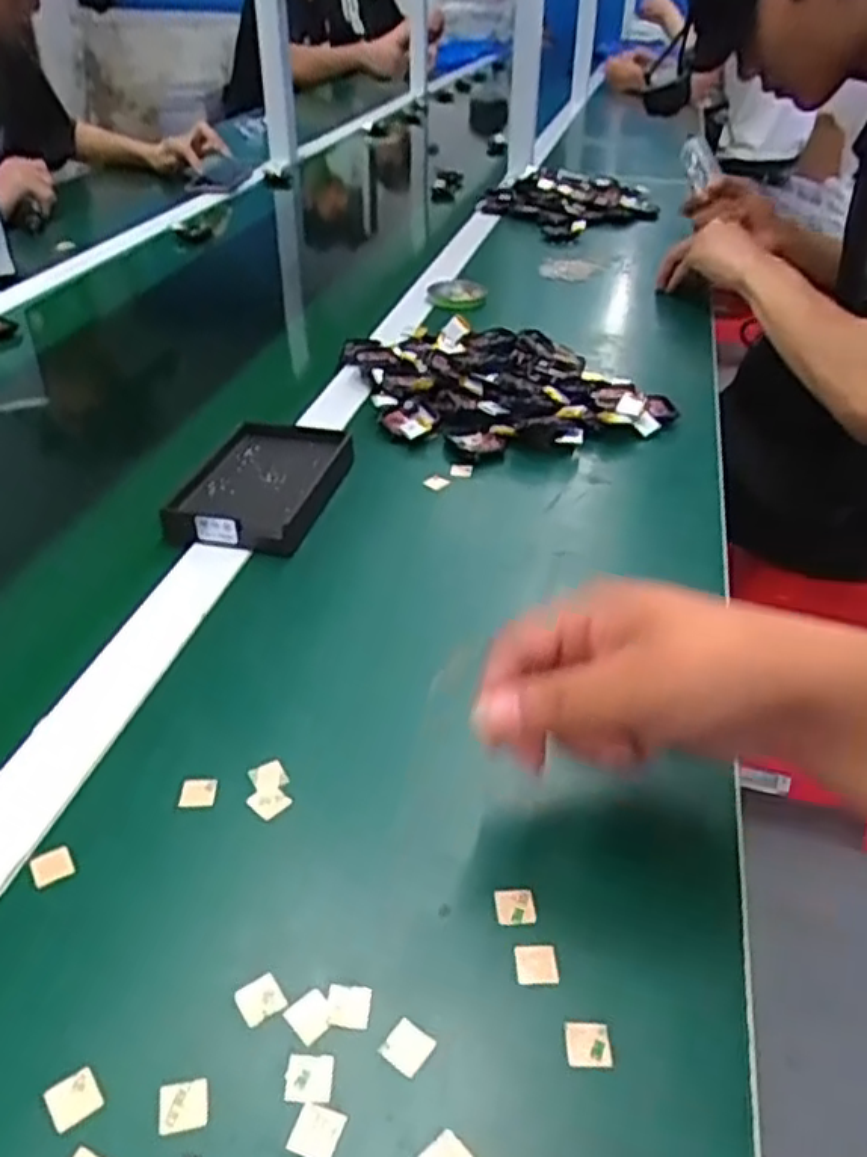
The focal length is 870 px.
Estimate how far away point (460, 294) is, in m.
0.952
